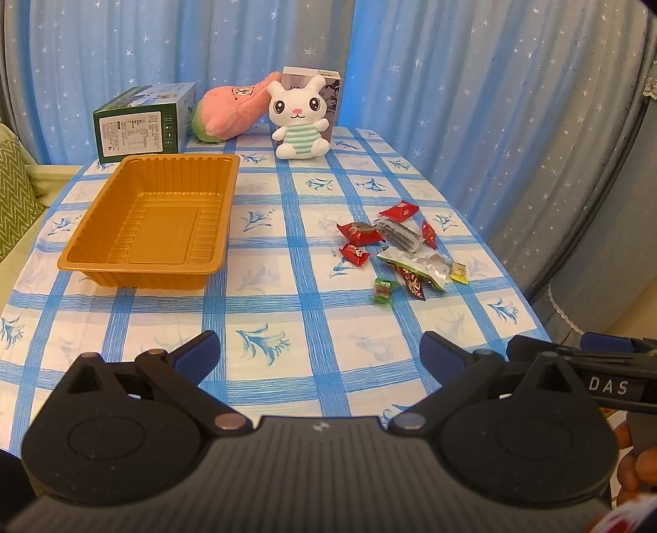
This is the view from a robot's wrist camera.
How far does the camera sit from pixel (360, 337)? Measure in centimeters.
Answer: 34.6 cm.
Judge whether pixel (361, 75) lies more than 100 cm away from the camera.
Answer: Nope.
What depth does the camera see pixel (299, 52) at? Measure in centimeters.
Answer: 70.6 cm.
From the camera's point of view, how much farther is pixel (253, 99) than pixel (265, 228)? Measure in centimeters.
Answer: 16.5 cm.
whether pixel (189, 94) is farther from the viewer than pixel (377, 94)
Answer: Nope.
